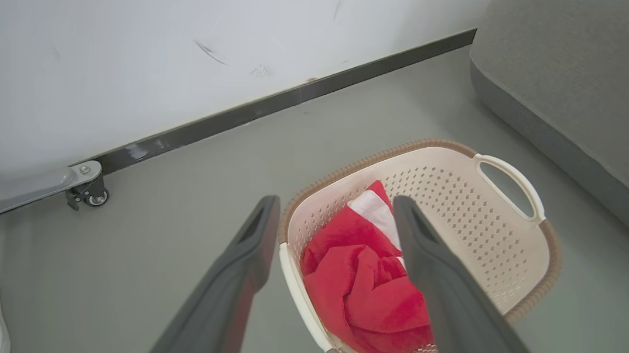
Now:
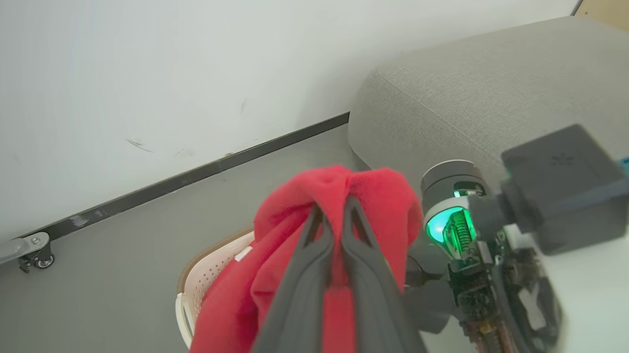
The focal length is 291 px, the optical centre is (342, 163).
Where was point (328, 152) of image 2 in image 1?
[430, 85]
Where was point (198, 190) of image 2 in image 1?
[275, 123]
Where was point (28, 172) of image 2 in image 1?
[72, 78]
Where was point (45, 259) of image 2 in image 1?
[98, 195]
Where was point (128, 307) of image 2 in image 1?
[198, 259]
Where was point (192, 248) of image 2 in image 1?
[273, 191]
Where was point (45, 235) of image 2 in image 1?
[97, 164]
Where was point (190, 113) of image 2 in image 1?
[272, 12]
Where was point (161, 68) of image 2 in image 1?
out of view
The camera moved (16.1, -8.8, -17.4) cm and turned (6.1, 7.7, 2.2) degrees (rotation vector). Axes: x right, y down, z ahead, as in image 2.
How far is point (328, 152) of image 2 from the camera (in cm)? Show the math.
Match in image 1: (430, 85)
Lens distortion: small
Corrected for the turn = (430, 85) rotated by (-6.1, -7.7, -2.2) degrees = (385, 117)
Parallax in x = 385 − 328 = 57 px
Pixels from centre = 385 − 342 = 43 px
Depth = (focal length × move right − pixels from centre × move ahead) / parallax = (291 × 16.1 − 43 × (-17.4)) / 57 = (4685.1 − (-748.2)) / 57 = 5433.3 / 57 = 95.3 cm
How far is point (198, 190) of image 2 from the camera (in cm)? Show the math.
Match in image 1: (275, 123)
Lens distortion: small
Corrected for the turn = (275, 123) rotated by (-6.1, -7.7, -2.2) degrees = (232, 157)
Parallax in x = 232 − 198 = 34 px
Pixels from centre = 232 − 342 = -110 px
Depth = (focal length × move right − pixels from centre × move ahead) / parallax = (291 × 16.1 − (-110) × (-17.4)) / 34 = (4685.1 − 1914) / 34 = 2771.1 / 34 = 81.5 cm
